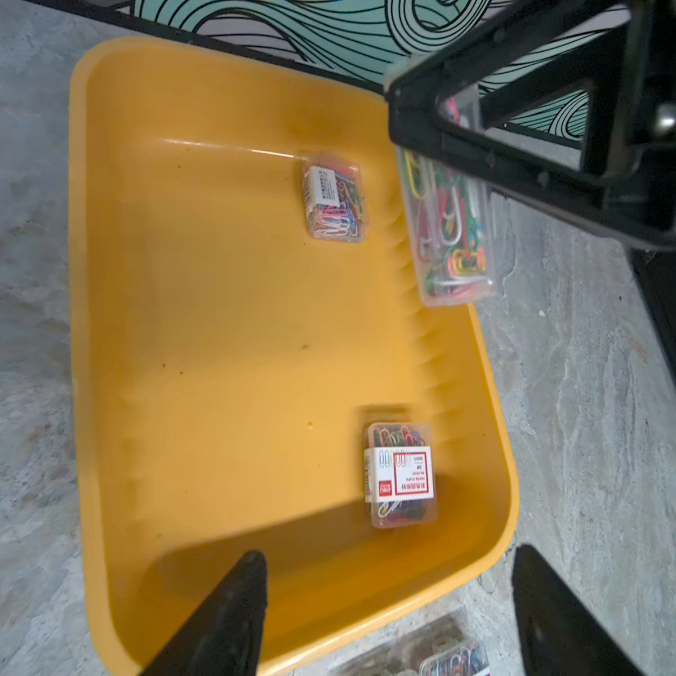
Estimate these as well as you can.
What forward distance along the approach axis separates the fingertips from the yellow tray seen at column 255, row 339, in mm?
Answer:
195 millimetres
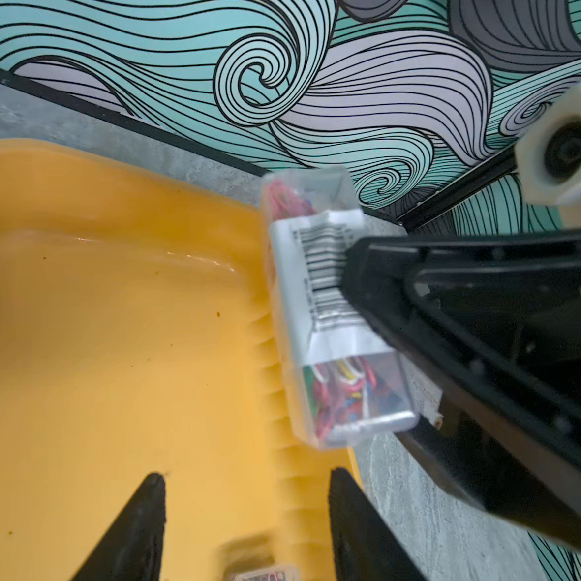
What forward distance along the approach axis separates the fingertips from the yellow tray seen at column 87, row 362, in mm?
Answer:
121 millimetres
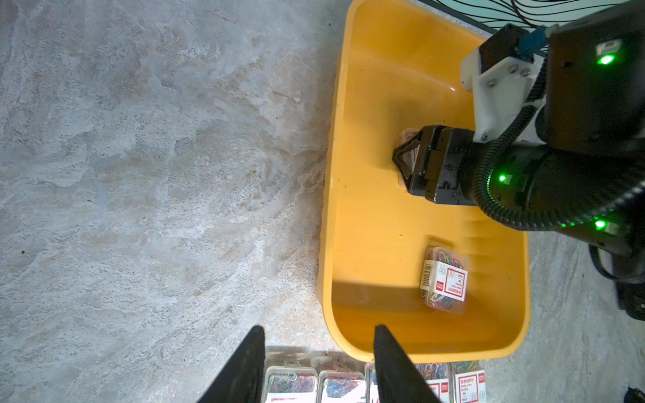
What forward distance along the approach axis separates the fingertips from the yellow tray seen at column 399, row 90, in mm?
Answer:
296 millimetres
